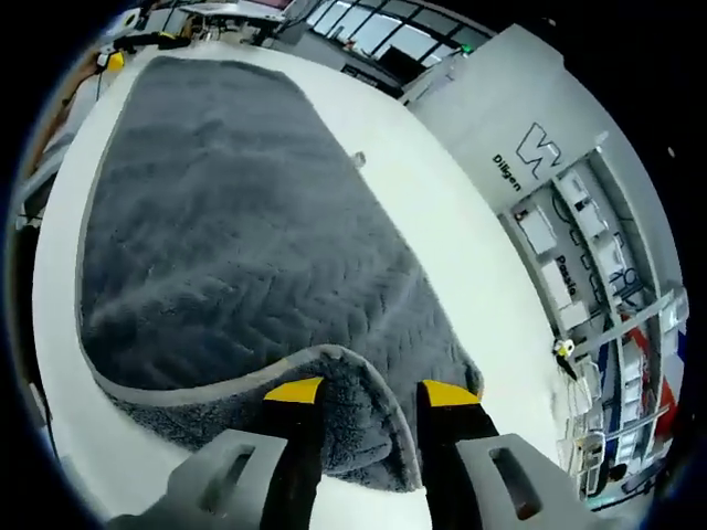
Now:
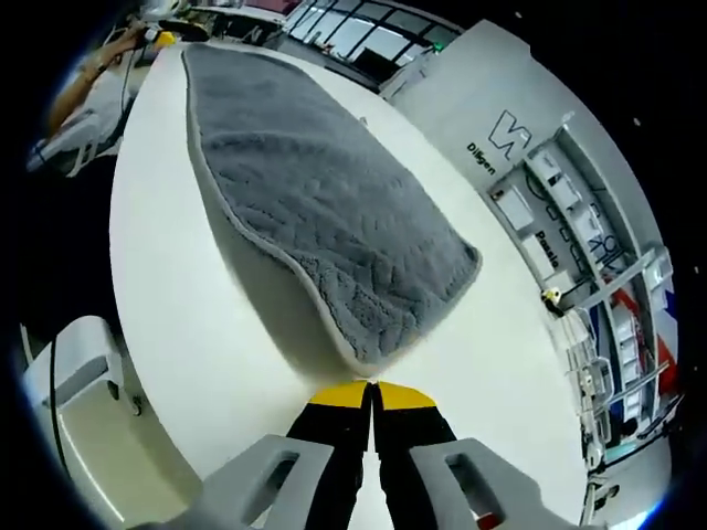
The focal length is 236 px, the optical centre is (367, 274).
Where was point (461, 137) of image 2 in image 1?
[486, 147]
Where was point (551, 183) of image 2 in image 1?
[578, 208]
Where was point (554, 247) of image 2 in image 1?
[573, 274]
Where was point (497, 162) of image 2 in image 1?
[523, 179]
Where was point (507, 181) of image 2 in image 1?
[532, 200]
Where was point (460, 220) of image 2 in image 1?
[472, 307]
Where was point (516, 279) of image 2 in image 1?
[527, 354]
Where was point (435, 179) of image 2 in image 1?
[451, 239]
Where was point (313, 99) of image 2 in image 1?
[280, 138]
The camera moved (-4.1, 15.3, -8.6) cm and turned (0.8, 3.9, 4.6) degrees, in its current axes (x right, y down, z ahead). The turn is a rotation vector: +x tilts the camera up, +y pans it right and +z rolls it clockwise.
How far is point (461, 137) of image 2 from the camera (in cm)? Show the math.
In image 1: (486, 147)
Lens distortion: too large to triangulate
Depth by eye: about 226.4 cm
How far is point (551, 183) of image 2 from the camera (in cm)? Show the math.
In image 1: (578, 208)
Lens distortion: too large to triangulate
Depth by eye: about 158.8 cm
